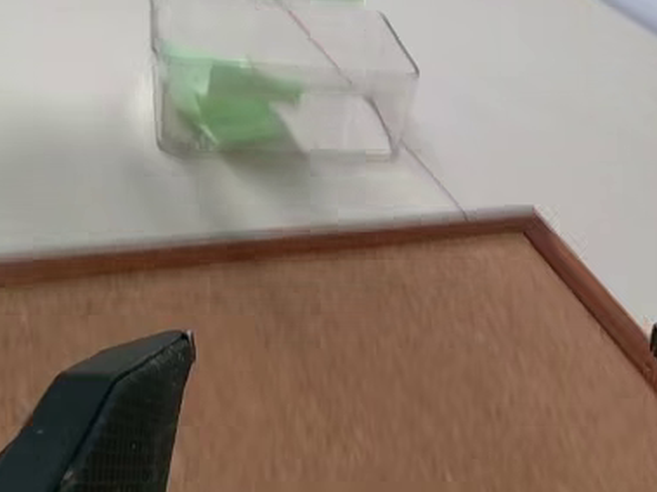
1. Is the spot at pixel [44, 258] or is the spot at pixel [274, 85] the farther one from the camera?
spot at pixel [274, 85]
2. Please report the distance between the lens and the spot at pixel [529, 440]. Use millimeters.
243
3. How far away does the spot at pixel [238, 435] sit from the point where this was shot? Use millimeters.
226
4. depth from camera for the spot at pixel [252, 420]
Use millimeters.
232
